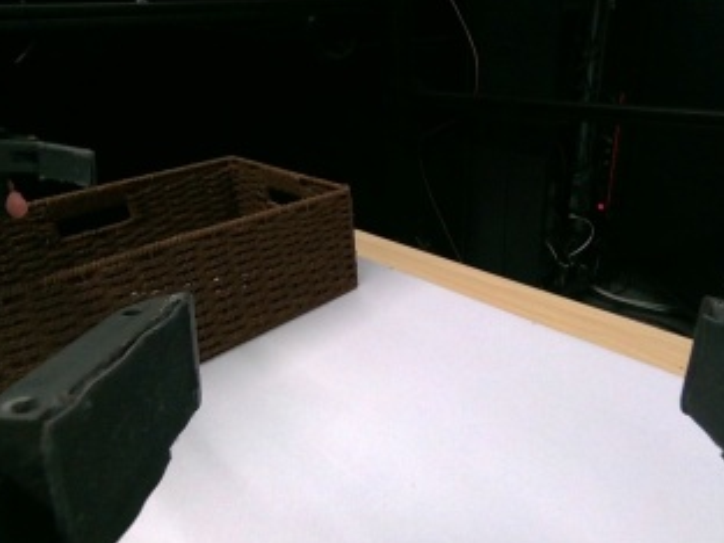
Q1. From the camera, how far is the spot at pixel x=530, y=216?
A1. 153.9 centimetres

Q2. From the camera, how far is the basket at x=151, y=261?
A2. 42.4 centimetres

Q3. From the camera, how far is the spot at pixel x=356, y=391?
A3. 42.9 centimetres

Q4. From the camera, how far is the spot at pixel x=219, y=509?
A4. 33.5 centimetres

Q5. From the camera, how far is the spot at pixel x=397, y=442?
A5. 37.2 centimetres

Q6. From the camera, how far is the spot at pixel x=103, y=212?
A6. 67.8 centimetres

